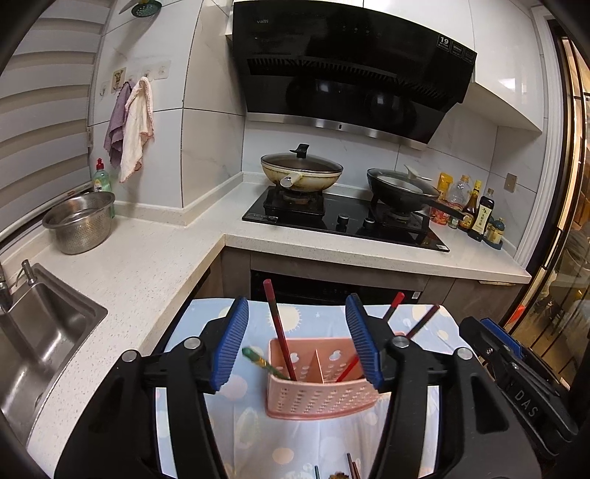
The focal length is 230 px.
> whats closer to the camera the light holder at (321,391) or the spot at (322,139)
The light holder at (321,391) sits closer.
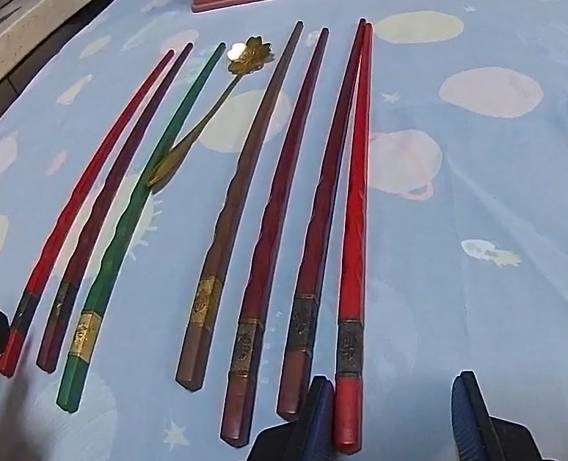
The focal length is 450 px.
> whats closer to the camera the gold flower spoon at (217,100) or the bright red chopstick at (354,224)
The bright red chopstick sits closer.
